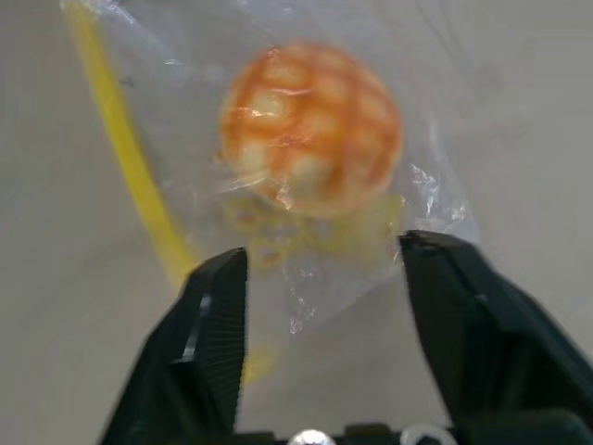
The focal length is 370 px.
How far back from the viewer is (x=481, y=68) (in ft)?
0.681

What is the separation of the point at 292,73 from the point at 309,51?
17mm

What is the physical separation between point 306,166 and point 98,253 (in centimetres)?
8.4

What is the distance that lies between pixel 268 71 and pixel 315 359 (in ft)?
0.356

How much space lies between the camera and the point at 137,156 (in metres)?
0.153

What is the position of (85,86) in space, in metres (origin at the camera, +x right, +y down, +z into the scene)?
(-0.090, -0.059, 0.159)

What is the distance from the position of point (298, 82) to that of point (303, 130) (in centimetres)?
2.1

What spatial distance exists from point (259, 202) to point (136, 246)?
0.050m

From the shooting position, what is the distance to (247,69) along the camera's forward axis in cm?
15.1

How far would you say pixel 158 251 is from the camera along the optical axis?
0.138 meters

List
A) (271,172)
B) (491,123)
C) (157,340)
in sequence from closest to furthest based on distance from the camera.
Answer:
1. (157,340)
2. (271,172)
3. (491,123)

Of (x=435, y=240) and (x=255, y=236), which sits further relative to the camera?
(x=255, y=236)

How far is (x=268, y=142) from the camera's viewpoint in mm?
138

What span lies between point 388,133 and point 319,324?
8.0cm

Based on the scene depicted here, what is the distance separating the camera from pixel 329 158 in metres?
0.138

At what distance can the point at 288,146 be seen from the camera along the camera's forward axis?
0.448 feet

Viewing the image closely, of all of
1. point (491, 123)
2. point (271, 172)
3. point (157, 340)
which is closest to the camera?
point (157, 340)

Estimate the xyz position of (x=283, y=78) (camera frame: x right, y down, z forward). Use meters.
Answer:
(-0.002, -0.056, 0.145)

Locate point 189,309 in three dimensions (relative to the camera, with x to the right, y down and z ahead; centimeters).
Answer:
(-1.9, 1.7, 7.0)

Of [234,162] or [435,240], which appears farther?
[234,162]

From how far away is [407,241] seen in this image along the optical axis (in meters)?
0.096

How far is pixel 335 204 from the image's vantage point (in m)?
0.146

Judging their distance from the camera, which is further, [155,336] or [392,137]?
[392,137]
